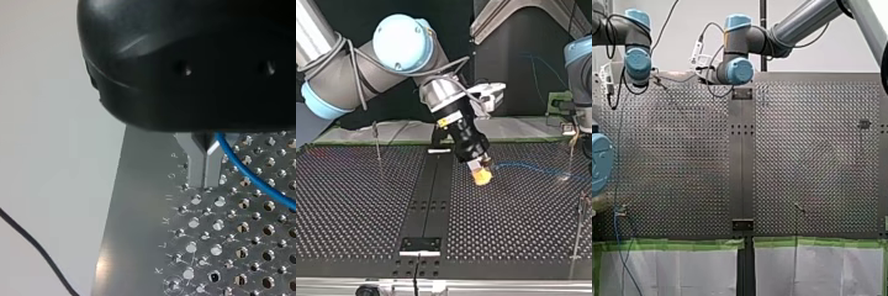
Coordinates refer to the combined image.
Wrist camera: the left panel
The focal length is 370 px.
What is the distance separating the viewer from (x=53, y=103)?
379 millimetres

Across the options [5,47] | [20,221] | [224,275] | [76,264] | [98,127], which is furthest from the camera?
[5,47]

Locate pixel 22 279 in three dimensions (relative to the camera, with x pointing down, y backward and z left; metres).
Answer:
(0.106, -0.308, 0.100)

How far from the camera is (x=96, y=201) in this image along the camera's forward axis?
32.5 centimetres

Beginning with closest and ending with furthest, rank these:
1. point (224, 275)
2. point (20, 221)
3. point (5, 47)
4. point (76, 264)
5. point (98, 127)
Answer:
point (224, 275) < point (76, 264) < point (20, 221) < point (98, 127) < point (5, 47)

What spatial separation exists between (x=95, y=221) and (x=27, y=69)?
185 millimetres

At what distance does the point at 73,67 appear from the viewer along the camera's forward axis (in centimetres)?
39.8

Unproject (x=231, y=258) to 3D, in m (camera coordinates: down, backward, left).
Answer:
(0.086, -0.286, -0.065)

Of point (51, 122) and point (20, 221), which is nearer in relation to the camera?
point (20, 221)

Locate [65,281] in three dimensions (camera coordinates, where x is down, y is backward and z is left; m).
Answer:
(0.106, -0.301, 0.065)

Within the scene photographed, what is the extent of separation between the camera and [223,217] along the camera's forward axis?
0.301 meters

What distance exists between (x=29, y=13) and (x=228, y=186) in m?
0.305

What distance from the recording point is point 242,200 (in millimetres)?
307

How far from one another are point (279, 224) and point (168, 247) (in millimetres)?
91

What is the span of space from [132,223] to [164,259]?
0.040 m

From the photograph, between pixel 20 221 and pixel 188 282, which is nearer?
pixel 188 282

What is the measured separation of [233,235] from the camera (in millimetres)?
294

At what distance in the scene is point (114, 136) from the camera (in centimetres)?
35.2

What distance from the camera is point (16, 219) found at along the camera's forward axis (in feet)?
1.077

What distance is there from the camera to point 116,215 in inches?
12.38

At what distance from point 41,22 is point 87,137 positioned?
0.539 ft

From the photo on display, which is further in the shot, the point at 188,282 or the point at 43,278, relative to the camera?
the point at 43,278
